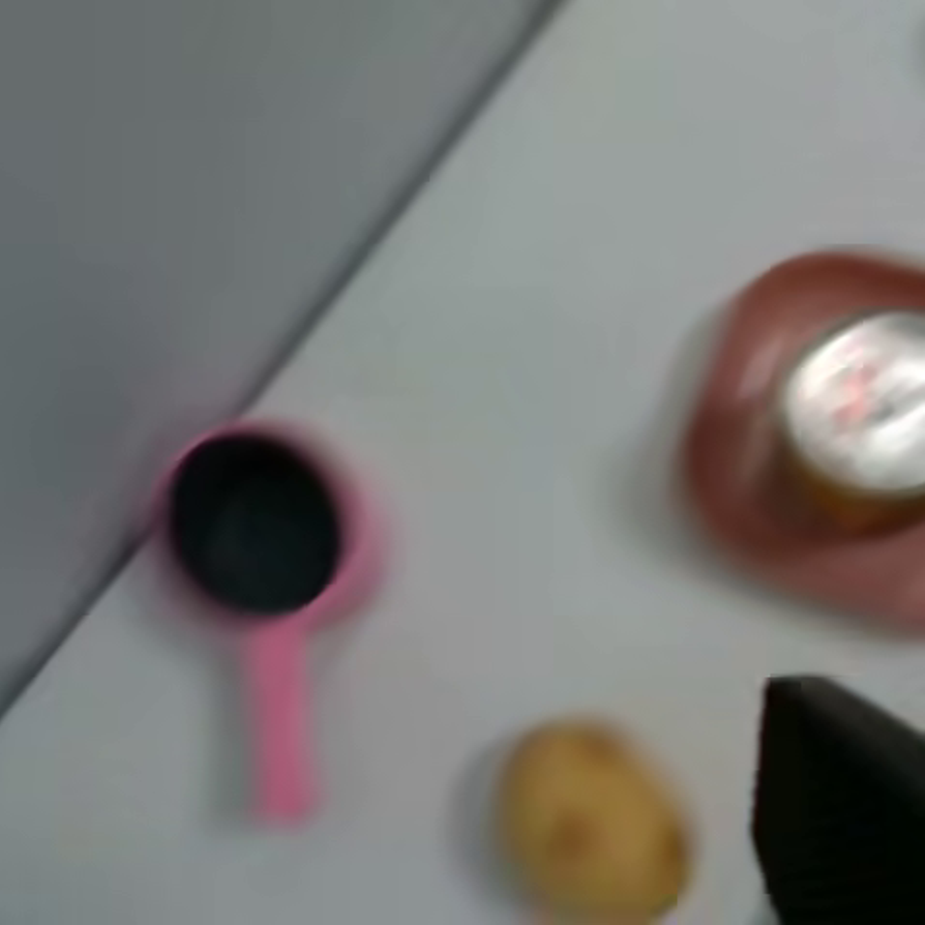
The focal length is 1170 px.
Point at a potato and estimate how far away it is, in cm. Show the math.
Pixel: (591, 819)
Edge pixels: (494, 821), (686, 821)
Span in the image = 686 - 494 = 192 px
Physical span ≈ 6.6 cm
Distance from the camera = focal length · physical span / span in the image = 1170 · 6.6 / 192 = 40.2 cm
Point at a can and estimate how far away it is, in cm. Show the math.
Pixel: (856, 413)
Edge pixels: (850, 322), (850, 531)
Span in the image = 531 - 322 = 209 px
Physical span ≈ 7.8 cm
Distance from the camera = focal length · physical span / span in the image = 1170 · 7.8 / 209 = 43.7 cm
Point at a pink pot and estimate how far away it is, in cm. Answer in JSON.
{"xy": [260, 558], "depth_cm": 47.1}
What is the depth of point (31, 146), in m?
0.354
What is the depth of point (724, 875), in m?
0.434
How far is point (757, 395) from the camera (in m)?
0.468
